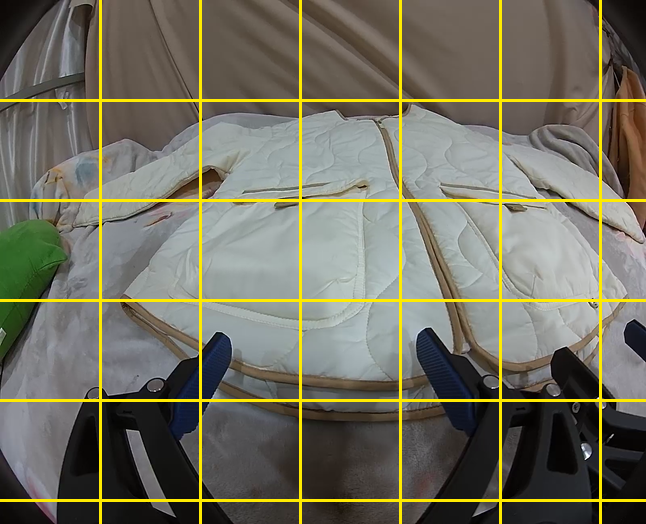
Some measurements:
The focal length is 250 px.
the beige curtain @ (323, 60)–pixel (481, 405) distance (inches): 23.6
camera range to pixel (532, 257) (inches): 8.1
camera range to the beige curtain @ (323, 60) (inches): 16.1
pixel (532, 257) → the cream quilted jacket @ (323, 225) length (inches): 9.6
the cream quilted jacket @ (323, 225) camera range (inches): 10.2
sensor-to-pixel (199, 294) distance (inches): 7.5
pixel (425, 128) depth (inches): 18.0
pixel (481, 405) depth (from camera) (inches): 2.3
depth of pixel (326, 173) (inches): 14.2
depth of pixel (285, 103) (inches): 19.8
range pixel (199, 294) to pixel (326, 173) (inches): 10.1
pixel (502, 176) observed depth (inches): 12.9
